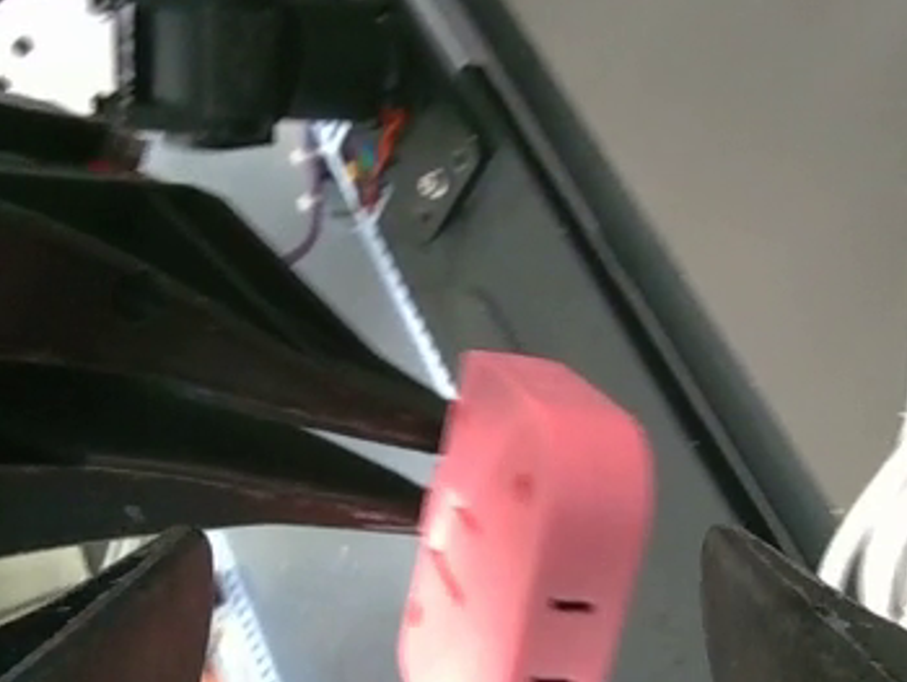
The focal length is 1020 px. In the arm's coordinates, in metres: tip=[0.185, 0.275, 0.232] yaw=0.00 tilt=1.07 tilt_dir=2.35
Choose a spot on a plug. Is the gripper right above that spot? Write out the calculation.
Plug: at (519, 566)
Going straight down, the gripper lands at: (499, 535)
Error right in the picture ≈ 0.008 m
Error up in the picture ≈ -0.002 m
Picture right, in the arm's axes = (cos(yaw), sin(yaw)) = (cos(0.00), sin(0.00)) = (1.000, 0.000)
Picture up, in the arm's axes = (-sin(yaw), cos(yaw)) = (0.000, 1.000)
Move = error right · picture right + error up · picture up = 0.008 · (1.000, 0.000) + (-0.002) · (0.000, 1.000) = (0.008, -0.002) m
New position = tip + move = (0.185, 0.275) + (0.008, -0.002) = (0.193, 0.273) m
Distance to move = √(0.008² + (-0.002)²) = 0.008 m
Lined up (within 0.02 m)? 0.008 < 0.02, so yes
